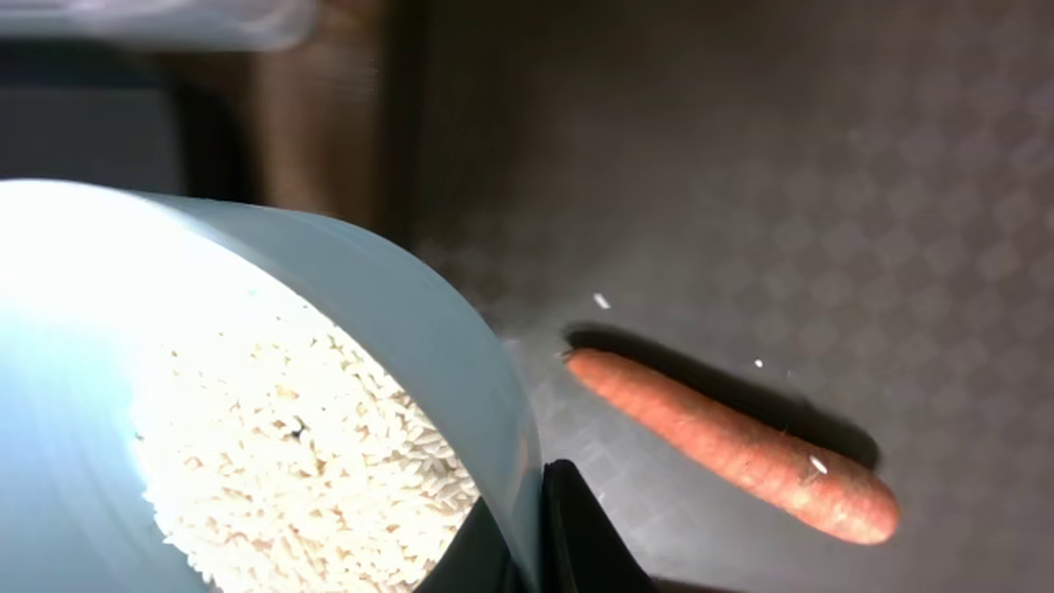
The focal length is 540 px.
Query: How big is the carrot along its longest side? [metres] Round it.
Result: 0.13m
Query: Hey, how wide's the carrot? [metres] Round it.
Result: 0.02m
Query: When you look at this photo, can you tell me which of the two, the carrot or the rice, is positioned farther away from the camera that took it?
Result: the carrot
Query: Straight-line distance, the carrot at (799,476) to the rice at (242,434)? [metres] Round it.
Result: 0.17m
